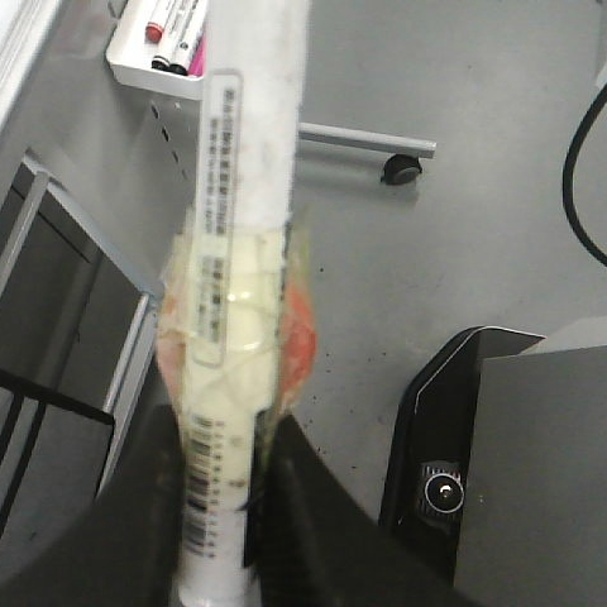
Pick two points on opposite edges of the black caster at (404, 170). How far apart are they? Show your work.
Real span: about 6.6 cm
Endpoints: (383, 170), (421, 170)
Span in pixels = 421 - 383 = 38 px
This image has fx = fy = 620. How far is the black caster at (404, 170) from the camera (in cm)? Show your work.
Distance = focal length * real span / span in pixels = 620 * 6.6 / 38 = 107.7 cm
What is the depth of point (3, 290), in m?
0.42
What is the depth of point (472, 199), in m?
1.13
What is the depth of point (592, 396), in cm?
56.9
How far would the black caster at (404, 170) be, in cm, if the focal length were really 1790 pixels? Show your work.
Distance = focal length * real span / span in pixels = 1790 * 6.6 / 38 = 310.9 cm
